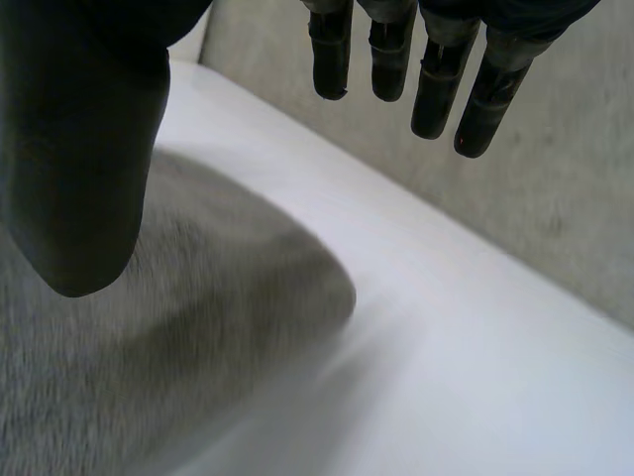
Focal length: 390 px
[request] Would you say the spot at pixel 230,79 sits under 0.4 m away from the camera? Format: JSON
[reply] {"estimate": false}
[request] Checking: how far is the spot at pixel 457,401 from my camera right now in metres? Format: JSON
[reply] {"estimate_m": 0.275}
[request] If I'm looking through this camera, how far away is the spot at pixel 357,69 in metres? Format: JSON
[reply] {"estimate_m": 0.676}
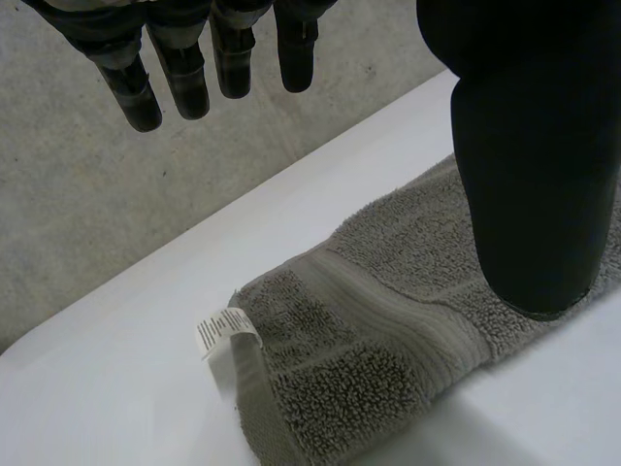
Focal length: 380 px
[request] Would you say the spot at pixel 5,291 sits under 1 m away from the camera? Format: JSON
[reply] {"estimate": true}
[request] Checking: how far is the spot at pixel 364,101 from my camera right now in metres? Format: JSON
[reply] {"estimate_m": 0.730}
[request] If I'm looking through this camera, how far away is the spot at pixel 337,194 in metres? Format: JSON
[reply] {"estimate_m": 0.473}
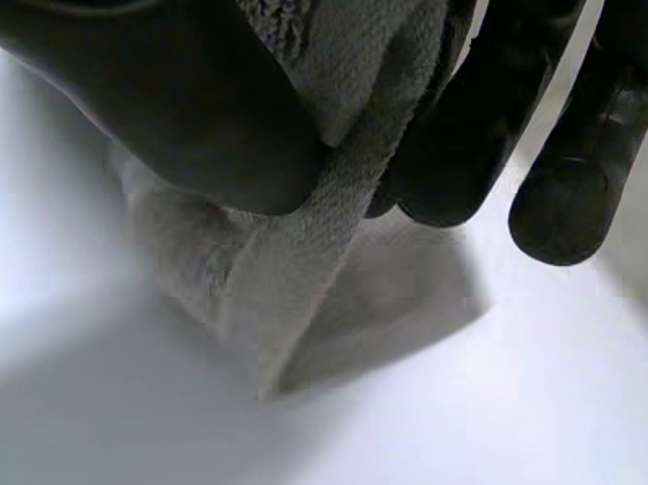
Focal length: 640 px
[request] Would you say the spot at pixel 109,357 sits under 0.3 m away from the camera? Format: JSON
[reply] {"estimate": true}
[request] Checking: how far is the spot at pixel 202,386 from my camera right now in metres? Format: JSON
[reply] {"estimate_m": 0.239}
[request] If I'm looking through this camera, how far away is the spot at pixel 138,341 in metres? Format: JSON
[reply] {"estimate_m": 0.233}
